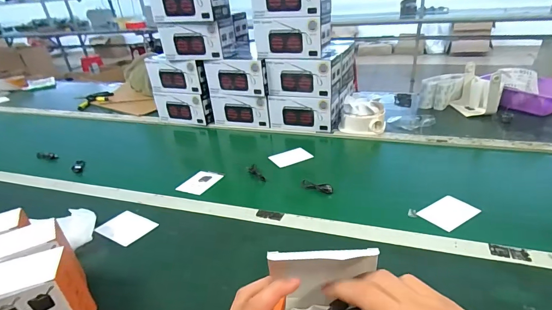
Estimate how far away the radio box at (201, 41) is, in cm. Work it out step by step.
Endpoints: (161, 44), (235, 37)
Physical span ≈ 22.3 cm
Apparent span = √((235 - 161)² + (44 - 37)²) = 74 px
Focal length ≈ 320 px
Distance from the camera = focal length · physical span / apparent span = 320 · 22.3 / 74 = 96.4 cm
